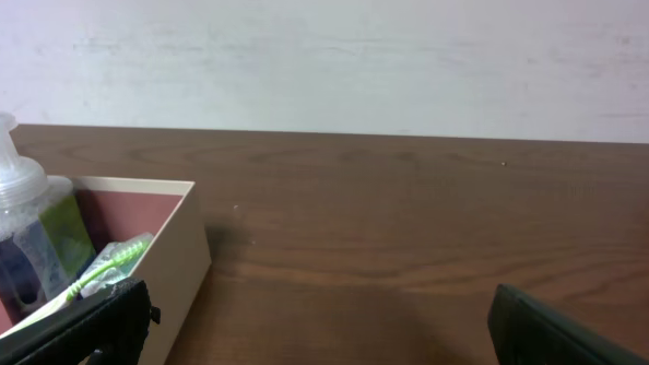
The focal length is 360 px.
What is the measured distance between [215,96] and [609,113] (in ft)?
2.035

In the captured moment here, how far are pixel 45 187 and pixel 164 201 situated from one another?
8.3cm

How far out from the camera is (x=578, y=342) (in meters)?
0.064

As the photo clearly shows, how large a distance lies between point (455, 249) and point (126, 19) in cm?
56.4

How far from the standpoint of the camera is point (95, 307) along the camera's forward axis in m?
0.078

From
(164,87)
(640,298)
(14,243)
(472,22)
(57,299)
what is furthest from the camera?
(164,87)

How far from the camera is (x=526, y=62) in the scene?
1.707ft

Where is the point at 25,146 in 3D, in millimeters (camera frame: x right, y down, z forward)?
(-486, -58, 557)

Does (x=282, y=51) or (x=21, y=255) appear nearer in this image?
(x=21, y=255)

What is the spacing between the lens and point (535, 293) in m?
0.315

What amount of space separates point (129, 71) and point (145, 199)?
37.6 cm

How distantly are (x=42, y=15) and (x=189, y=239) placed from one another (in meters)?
0.516

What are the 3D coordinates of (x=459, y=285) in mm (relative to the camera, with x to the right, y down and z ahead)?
(121, 93, 322)

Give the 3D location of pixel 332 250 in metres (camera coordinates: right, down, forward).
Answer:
(0.008, 0.069, 0.360)

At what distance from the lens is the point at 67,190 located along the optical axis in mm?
273

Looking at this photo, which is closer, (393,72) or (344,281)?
(344,281)

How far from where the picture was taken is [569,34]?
19.52 inches

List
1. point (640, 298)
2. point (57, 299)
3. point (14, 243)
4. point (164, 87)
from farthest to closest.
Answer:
point (164, 87) > point (640, 298) > point (57, 299) > point (14, 243)

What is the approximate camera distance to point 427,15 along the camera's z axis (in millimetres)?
496

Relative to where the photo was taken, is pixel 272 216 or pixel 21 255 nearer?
pixel 21 255

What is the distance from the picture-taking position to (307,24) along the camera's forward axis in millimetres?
513

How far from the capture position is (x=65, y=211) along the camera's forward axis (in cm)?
26.8

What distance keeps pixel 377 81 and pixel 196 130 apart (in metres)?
0.320
